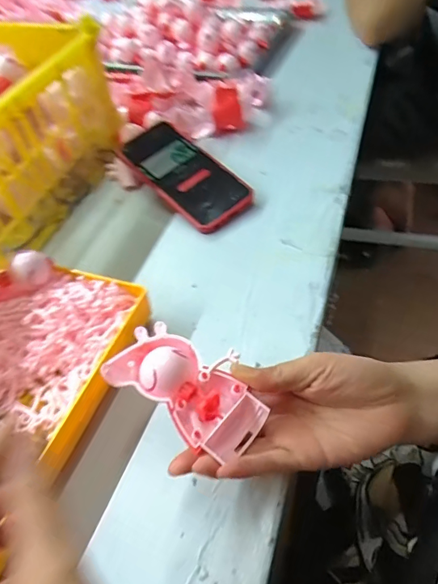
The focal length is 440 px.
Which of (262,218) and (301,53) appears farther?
(301,53)

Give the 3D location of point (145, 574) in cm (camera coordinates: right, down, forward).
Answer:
(-4.5, 17.3, 27.2)

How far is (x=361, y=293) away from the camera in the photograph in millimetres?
1330

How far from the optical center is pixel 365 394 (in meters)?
0.28

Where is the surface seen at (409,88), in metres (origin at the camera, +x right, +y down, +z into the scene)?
(0.385, -0.413, 0.897)

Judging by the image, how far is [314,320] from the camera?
38.9cm

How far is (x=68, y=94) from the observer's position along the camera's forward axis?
0.49 metres

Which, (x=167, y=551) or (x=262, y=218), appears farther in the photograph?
(x=262, y=218)

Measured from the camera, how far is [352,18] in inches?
28.89

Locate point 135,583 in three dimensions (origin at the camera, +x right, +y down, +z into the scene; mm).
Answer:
(-50, 176, 267)

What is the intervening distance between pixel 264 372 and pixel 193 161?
302mm

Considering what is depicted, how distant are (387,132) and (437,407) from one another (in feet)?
2.68

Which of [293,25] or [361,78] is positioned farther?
[293,25]

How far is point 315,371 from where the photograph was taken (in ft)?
0.95

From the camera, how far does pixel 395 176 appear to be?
103.3cm

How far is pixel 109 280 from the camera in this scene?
0.38 metres

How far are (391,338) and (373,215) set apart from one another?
36.2 cm

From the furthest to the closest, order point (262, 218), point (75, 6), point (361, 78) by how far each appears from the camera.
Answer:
point (75, 6), point (361, 78), point (262, 218)

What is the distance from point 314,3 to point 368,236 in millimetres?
603

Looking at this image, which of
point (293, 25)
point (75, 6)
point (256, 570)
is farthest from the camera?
point (75, 6)

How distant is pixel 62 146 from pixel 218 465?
405mm

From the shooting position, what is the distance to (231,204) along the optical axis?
18.95 inches

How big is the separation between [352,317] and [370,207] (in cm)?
32.1
